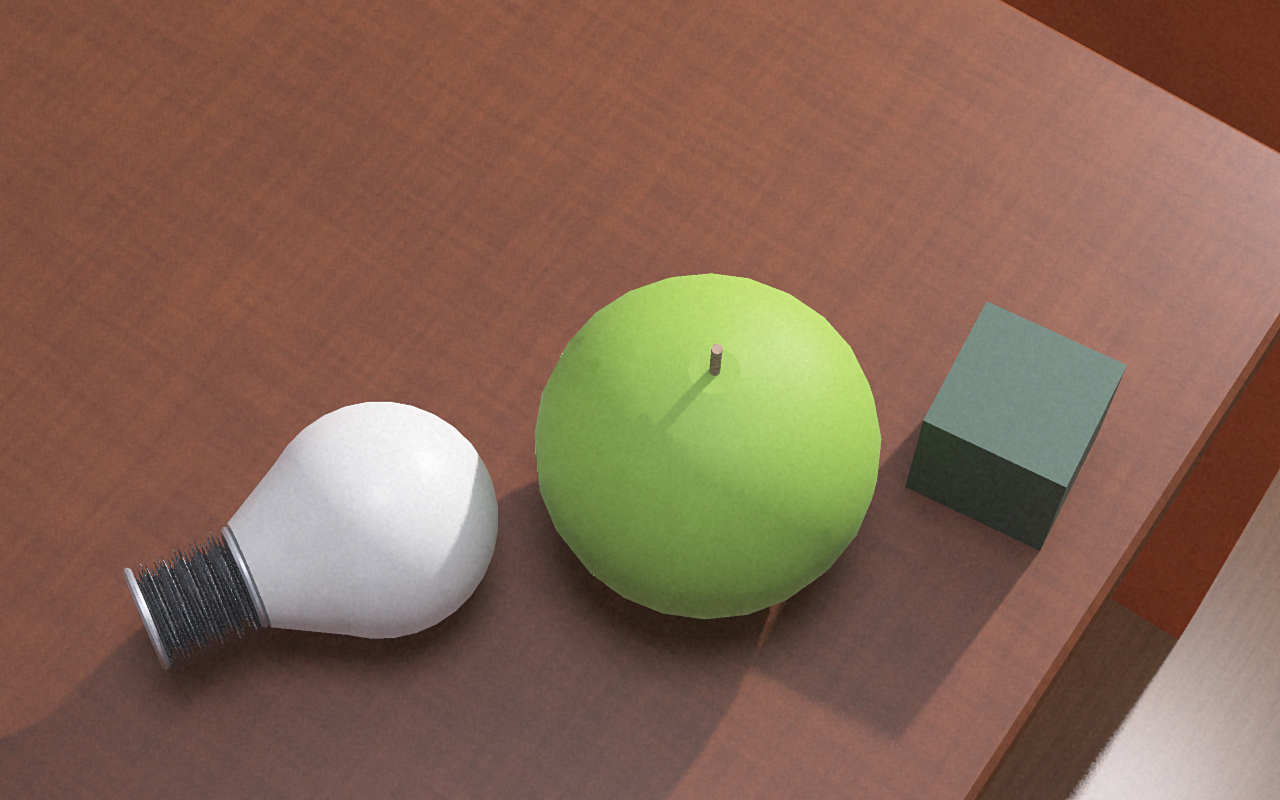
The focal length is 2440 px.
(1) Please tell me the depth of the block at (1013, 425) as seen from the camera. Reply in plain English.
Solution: Somewhere near 57.0 cm.
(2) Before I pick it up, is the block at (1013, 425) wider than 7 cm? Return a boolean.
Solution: false
